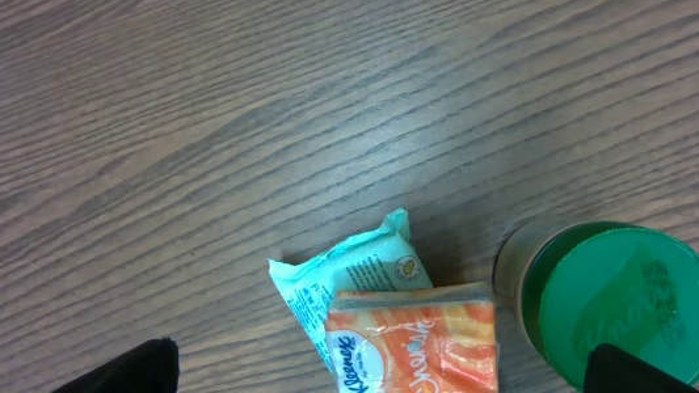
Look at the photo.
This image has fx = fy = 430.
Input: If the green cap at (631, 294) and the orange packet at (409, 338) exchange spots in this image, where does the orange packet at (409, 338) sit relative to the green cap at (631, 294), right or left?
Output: right
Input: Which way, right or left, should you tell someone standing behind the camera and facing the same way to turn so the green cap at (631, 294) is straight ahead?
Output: right
